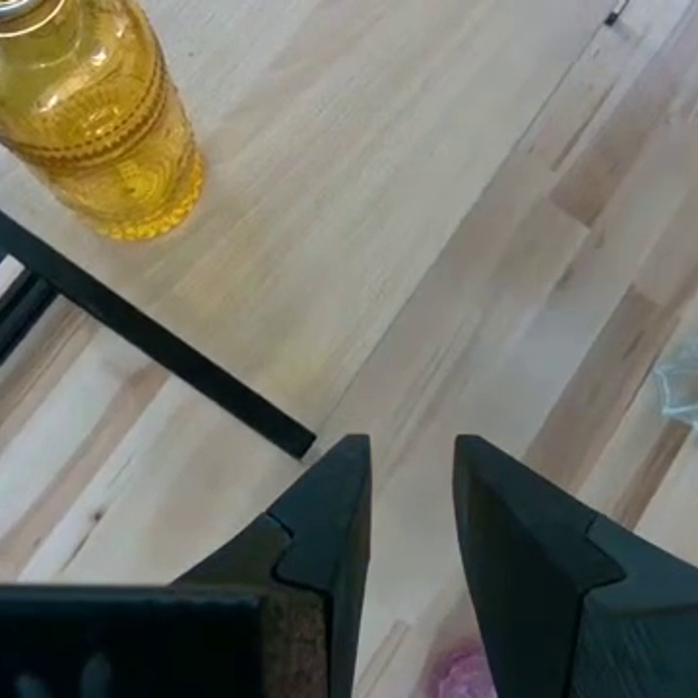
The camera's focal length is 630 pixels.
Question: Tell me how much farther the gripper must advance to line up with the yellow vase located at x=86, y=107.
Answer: about 11.3 cm

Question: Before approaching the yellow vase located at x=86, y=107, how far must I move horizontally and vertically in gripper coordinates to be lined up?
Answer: 9.7 cm left; 6.1 cm up

